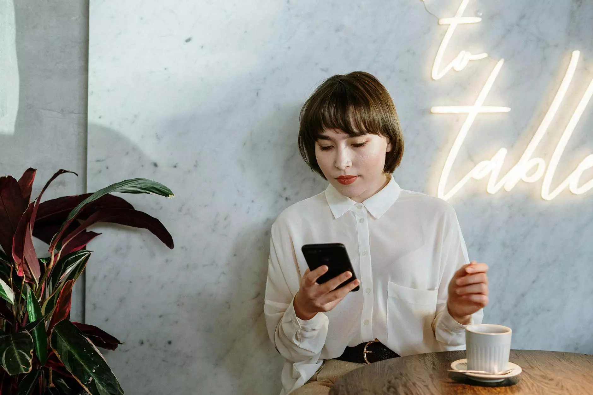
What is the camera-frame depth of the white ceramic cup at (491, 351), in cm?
84.2
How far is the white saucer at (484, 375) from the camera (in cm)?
83.4
